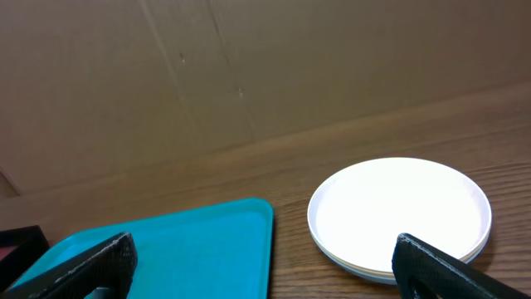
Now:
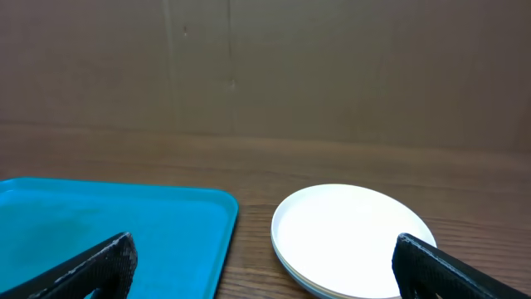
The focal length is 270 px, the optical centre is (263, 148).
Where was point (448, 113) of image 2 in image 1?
[469, 53]
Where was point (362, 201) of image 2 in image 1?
[397, 171]
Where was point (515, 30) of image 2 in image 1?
out of view
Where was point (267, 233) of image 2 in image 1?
[307, 228]
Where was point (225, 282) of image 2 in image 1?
[275, 286]
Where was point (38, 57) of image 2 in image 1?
[67, 122]
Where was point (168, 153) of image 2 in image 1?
[198, 175]
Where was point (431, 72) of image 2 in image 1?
[437, 17]
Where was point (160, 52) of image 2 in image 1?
[166, 84]
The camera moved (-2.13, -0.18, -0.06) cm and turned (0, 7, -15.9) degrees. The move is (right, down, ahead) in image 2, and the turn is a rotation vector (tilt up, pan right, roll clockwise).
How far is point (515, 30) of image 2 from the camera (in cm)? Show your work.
Match in image 1: out of view, so can't triangulate
Depth ≈ 47.5 cm
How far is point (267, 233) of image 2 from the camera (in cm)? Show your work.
Match in image 1: (307, 228)
Lens distortion: small
With the camera's turn undone = (307, 228) rotated by (0, -7, 15.9) degrees = (251, 232)
Parallax in x = 251 − 267 = -16 px
Pixels from centre = 251 − 263 = -12 px
Depth = (focal length × move right − pixels from centre × move ahead) ÷ parallax = (270 × (-2.13) − (-12) × (-0.06)) ÷ (-16) = (-575.1 − 0.72) ÷ (-16) = -575.82 ÷ (-16) = 36.0 cm
